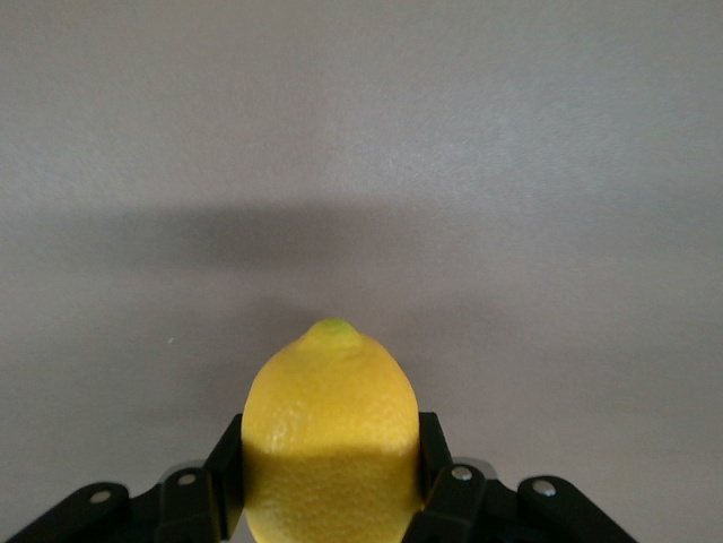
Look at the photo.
the lemon depth from viewpoint: 125mm.
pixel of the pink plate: Not visible.
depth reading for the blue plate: Can't see any blue plate.
